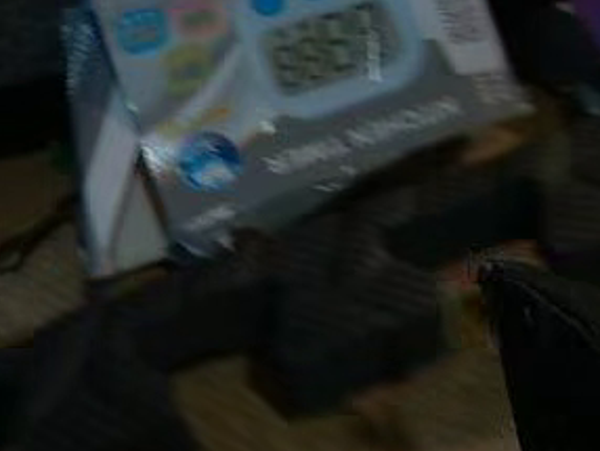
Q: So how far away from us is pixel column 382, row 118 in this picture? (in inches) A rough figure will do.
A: Looks like 6 inches.
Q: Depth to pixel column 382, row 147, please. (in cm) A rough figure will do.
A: It's 16 centimeters away.
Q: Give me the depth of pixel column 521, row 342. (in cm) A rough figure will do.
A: It's roughly 10 centimeters from the lens.
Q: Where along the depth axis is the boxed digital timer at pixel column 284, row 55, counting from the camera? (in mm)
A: Its depth is about 155 millimeters.
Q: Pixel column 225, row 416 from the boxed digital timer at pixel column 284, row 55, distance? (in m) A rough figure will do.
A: 0.07 meters or so.
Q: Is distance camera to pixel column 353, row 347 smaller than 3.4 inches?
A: no
